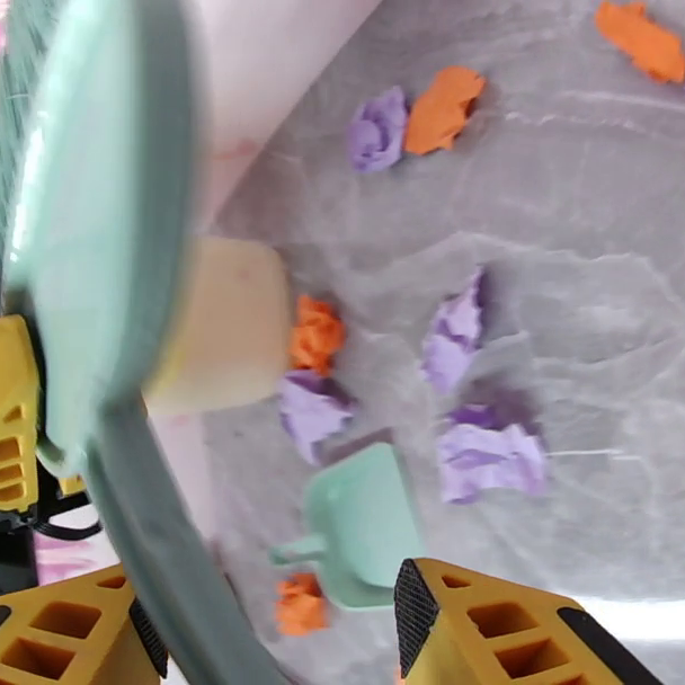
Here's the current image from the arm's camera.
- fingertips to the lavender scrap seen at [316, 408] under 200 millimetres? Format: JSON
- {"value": false}
